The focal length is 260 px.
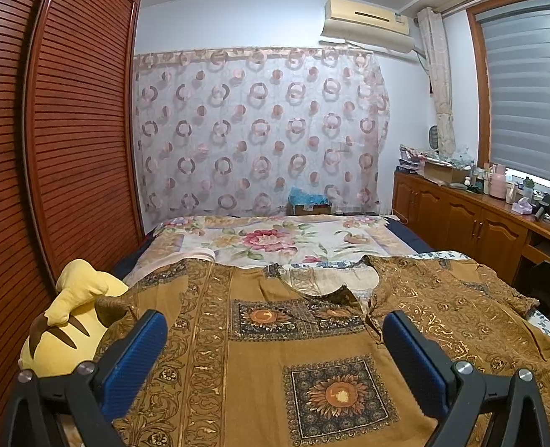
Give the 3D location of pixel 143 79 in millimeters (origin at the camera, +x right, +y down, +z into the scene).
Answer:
(-1145, -1278, 1789)

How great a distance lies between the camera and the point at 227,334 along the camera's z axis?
0.289m

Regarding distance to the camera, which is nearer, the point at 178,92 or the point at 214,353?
the point at 214,353

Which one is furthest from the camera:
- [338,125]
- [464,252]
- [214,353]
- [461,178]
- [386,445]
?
[338,125]

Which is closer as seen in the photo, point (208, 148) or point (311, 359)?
point (311, 359)

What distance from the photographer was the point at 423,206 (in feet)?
6.169

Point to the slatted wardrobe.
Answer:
(27, 194)

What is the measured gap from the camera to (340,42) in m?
1.850

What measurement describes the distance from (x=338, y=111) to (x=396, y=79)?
2.439 ft

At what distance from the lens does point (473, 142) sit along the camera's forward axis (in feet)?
5.280

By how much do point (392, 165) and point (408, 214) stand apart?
1.644ft

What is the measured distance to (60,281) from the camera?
45.9 cm

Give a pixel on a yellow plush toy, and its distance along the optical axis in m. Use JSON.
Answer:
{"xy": [65, 324], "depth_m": 0.376}

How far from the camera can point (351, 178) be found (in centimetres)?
224.8

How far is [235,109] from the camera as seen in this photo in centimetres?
199.3

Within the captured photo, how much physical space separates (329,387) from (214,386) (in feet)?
0.388

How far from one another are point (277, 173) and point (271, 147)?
0.232 metres

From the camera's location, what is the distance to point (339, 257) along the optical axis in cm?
110.8

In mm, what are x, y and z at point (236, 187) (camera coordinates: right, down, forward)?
(-330, -314, 2200)

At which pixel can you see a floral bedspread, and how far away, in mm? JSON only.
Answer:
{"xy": [278, 240], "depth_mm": 1299}
